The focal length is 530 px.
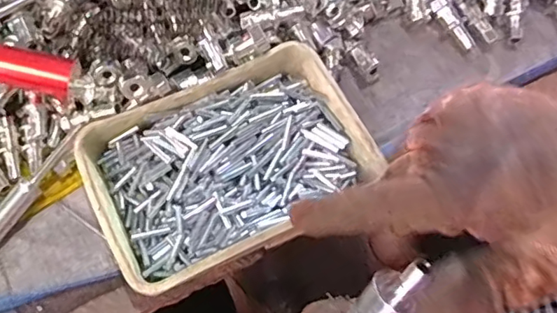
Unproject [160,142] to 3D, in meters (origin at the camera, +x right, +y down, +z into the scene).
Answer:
(-0.091, -0.011, 0.396)

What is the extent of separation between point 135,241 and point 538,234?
256 millimetres

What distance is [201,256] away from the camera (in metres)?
0.37

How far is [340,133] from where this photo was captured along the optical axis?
0.42 m

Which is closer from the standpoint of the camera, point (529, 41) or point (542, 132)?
point (542, 132)

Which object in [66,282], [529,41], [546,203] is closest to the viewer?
[546,203]

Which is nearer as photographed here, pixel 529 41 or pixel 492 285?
pixel 492 285

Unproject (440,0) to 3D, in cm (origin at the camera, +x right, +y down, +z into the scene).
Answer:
(13.8, -13.7, 48.9)

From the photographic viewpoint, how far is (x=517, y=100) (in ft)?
0.81

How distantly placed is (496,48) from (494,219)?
1.028ft

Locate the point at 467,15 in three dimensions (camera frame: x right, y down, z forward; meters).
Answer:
(0.162, -0.124, 0.493)

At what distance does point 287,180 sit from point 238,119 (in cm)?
6.0

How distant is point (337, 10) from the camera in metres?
0.45

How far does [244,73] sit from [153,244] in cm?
15.1

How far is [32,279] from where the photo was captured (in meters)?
0.38

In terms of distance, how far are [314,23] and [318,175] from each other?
13.6 centimetres

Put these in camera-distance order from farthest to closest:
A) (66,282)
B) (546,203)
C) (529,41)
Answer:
1. (529,41)
2. (66,282)
3. (546,203)

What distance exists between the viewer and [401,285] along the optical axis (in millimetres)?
264

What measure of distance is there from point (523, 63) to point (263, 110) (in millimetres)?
233

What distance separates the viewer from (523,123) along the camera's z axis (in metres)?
0.24

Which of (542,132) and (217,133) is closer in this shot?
(542,132)

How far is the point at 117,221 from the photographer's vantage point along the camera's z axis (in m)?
0.37

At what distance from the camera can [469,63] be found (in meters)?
0.49
